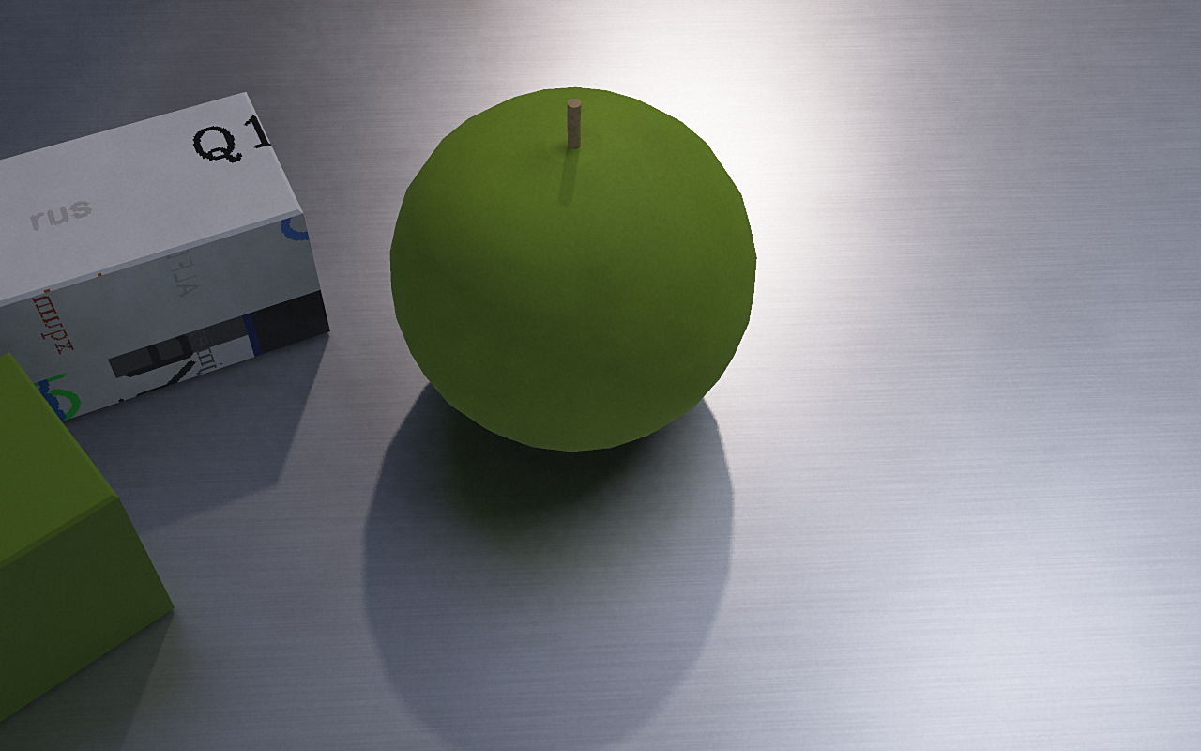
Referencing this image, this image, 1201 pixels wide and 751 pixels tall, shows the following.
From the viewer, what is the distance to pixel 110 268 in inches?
10.44

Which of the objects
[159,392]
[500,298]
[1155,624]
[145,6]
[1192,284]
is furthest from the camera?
[145,6]

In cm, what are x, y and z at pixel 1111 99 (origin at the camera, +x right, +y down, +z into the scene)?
(14.2, -7.7, 36.4)

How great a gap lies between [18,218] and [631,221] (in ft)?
0.429

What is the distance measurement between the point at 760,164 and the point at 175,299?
0.503ft

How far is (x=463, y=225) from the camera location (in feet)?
0.799

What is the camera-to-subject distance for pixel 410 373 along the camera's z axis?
0.301 meters

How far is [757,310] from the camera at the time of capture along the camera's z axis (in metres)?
0.315

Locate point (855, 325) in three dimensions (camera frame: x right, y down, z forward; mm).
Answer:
(61, -12, 312)

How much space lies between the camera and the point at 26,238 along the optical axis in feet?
0.884

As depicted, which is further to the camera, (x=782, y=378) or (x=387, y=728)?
(x=782, y=378)

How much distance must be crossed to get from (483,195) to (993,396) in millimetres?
131

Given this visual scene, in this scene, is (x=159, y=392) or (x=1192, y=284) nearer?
(x=159, y=392)

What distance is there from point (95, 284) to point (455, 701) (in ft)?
0.363

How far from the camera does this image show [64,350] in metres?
0.275

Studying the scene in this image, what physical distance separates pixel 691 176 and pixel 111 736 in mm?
152

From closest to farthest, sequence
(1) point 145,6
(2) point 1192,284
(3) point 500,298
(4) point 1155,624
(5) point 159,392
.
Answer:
(3) point 500,298
(4) point 1155,624
(5) point 159,392
(2) point 1192,284
(1) point 145,6

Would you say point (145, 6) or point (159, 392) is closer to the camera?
point (159, 392)

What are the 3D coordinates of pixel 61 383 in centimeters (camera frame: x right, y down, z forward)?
(-11.6, 0.2, 28.2)

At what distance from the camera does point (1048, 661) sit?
0.854 ft

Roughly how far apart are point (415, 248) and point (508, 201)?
2.3 cm

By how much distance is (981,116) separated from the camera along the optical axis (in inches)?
14.11

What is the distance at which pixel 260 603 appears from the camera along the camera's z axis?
10.43 inches
